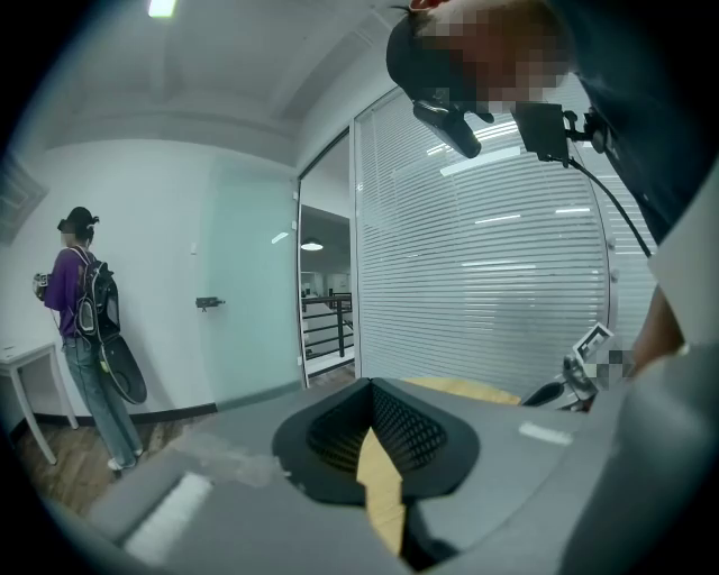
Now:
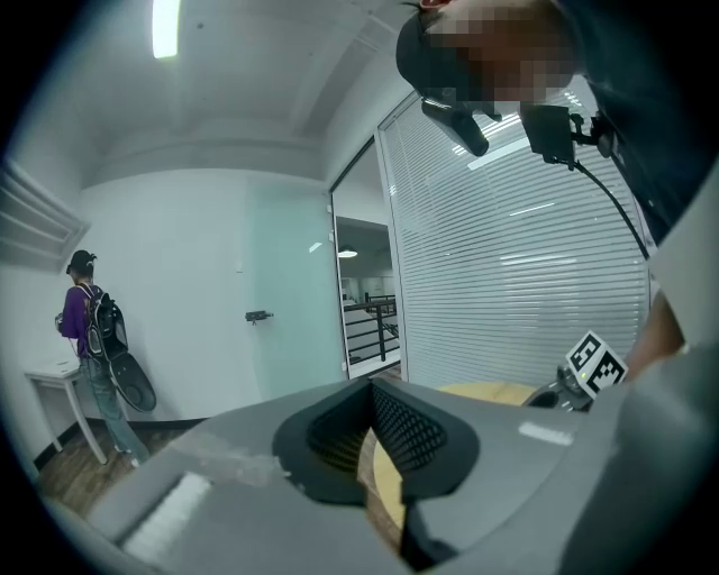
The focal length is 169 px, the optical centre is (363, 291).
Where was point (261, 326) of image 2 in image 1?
[211, 313]
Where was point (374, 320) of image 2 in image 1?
[334, 315]
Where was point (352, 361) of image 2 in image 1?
[308, 356]
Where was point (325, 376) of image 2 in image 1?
[278, 371]
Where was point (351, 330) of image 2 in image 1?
[308, 324]
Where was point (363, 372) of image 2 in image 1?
[320, 367]
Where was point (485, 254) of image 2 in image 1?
[444, 253]
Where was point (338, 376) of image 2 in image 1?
[293, 371]
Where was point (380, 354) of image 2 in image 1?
[338, 349]
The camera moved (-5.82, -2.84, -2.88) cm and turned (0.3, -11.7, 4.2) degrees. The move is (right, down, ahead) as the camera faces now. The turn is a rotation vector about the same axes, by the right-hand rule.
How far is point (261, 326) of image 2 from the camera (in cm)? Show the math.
Match in image 1: (211, 313)
Lens distortion: too large to triangulate
Depth ~ 133.3 cm
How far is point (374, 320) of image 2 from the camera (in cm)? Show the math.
Match in image 1: (334, 315)
Lens distortion: small
With the camera's turn undone = (334, 315) rotated by (-0.3, 11.7, -4.2) degrees = (371, 316)
Disparity in y = 316 - 320 = -4 px, too small to triangulate
Depth ~ 250.6 cm
